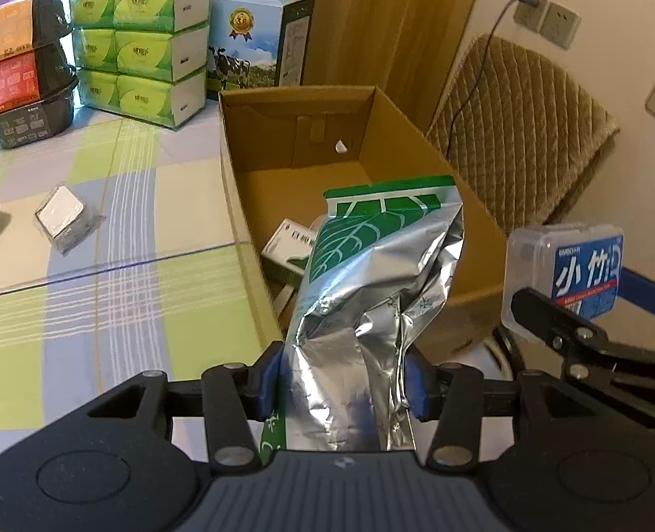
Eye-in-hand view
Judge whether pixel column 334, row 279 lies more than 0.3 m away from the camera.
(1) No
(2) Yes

1

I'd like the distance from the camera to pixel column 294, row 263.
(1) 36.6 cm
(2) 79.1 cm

1

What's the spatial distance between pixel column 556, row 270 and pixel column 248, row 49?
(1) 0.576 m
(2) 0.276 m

1

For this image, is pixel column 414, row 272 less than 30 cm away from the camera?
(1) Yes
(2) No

1

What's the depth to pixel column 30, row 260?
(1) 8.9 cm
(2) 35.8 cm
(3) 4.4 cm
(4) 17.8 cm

2

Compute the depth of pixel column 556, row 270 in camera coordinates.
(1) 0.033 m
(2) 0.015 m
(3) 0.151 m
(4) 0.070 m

3

